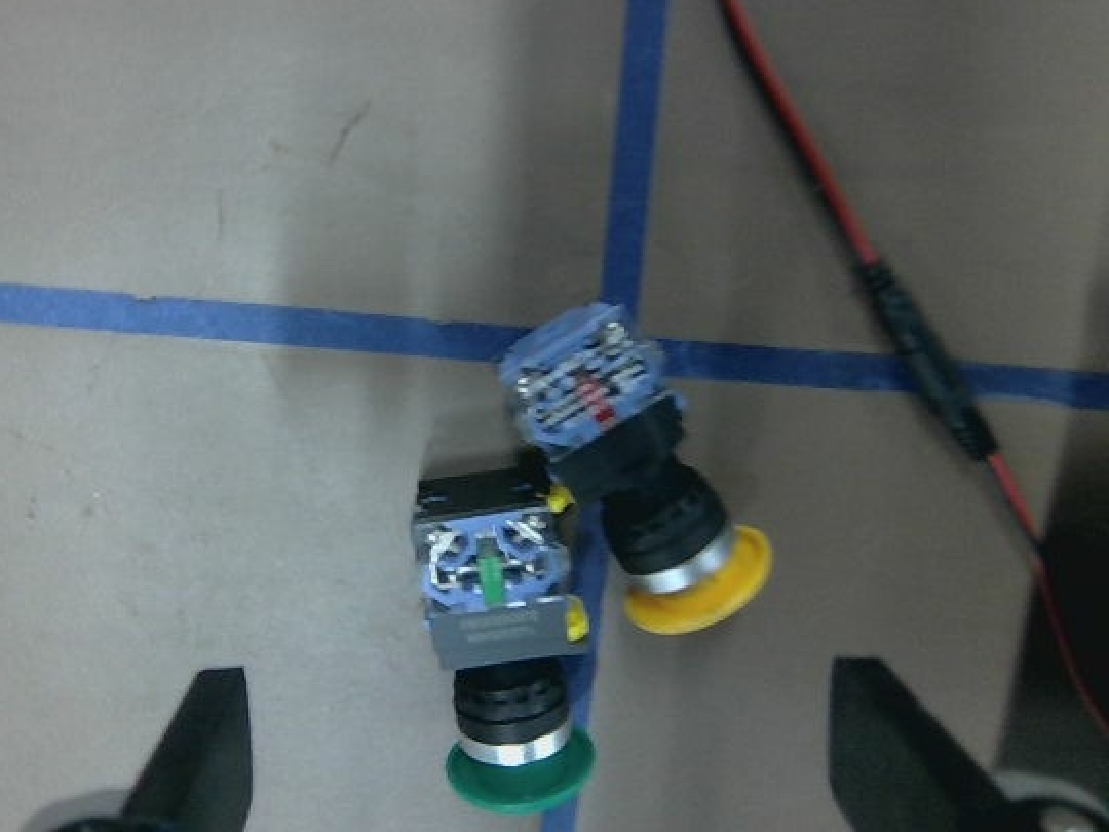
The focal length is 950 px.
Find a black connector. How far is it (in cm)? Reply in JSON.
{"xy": [937, 379], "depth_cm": 24.2}
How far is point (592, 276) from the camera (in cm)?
24.0
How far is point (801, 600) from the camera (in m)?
0.261
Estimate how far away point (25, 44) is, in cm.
22.5
